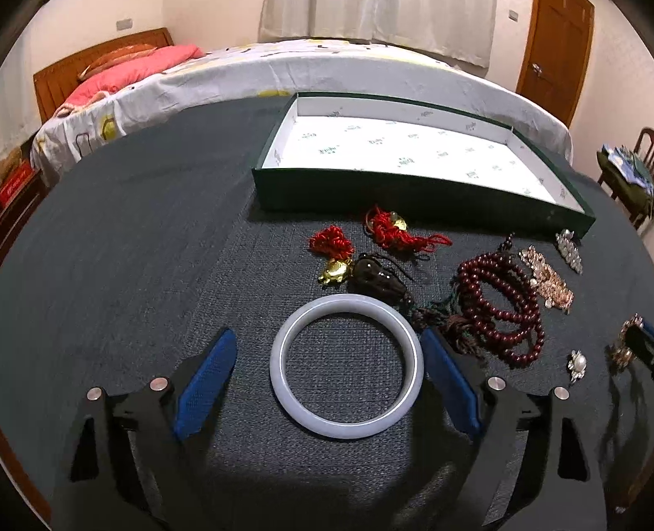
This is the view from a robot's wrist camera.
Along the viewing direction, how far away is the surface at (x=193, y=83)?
445 millimetres
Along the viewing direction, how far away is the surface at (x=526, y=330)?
113 millimetres
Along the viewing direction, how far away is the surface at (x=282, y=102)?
397 millimetres
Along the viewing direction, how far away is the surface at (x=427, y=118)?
289 millimetres
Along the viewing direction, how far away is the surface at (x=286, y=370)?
108 millimetres
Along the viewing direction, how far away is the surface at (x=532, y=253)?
157 millimetres
